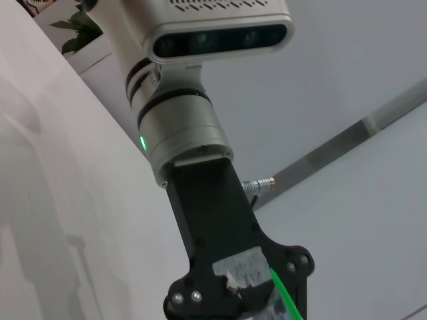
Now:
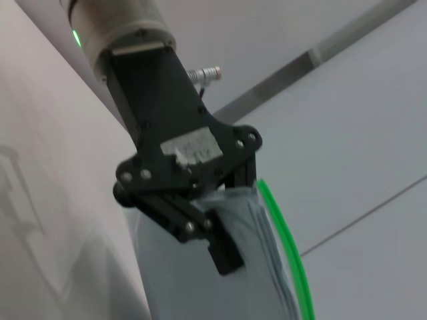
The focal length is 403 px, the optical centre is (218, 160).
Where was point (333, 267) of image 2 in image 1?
out of view
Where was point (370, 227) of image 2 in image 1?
out of view
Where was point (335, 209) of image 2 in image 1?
[399, 290]
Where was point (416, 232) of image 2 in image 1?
out of view
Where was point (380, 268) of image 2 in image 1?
out of view
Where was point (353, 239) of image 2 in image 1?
out of view
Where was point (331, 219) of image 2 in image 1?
[395, 300]
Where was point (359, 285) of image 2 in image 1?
out of view
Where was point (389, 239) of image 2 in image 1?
out of view
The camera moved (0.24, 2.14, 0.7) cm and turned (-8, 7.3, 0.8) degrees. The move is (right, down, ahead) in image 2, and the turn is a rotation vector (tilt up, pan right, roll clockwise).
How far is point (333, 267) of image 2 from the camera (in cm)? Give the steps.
In image 1: out of view, so can't triangulate
Depth by eye ~ 52.7 cm
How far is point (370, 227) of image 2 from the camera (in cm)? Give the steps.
In image 1: out of view, so can't triangulate
Depth by eye ~ 54.3 cm
